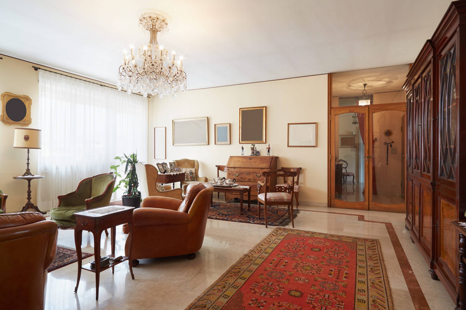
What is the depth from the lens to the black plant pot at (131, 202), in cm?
532.4
